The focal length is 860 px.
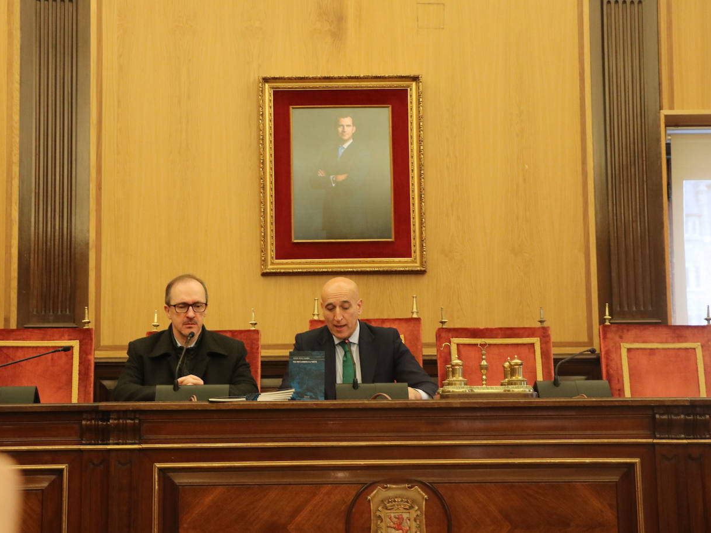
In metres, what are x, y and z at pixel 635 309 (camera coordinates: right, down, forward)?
(1.65, 0.26, 5.09)

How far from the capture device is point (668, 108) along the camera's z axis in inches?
205

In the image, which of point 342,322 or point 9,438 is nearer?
point 9,438

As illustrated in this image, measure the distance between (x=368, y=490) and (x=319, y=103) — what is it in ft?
9.72

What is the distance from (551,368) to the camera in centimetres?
435

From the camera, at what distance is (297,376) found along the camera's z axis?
313 centimetres

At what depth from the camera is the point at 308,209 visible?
5105 millimetres

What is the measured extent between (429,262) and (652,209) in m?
1.37

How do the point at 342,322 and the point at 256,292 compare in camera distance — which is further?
the point at 256,292

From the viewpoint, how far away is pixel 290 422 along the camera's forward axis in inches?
111

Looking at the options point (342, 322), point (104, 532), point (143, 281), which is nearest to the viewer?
point (104, 532)

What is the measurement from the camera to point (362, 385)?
308cm

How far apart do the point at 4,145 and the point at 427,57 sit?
258cm

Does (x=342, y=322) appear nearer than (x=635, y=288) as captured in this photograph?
Yes

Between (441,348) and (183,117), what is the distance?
2133mm

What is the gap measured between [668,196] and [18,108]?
4.00 meters

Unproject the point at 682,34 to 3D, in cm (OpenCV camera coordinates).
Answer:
(198, -141, 523)

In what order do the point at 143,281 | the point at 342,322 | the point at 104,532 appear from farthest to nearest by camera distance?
the point at 143,281
the point at 342,322
the point at 104,532

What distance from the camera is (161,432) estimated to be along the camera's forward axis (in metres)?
2.80

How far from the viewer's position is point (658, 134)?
17.0 ft

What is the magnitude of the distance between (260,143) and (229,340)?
1649mm

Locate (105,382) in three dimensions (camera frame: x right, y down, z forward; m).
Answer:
(-1.45, 0.67, 4.94)

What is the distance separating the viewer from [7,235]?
16.5 feet
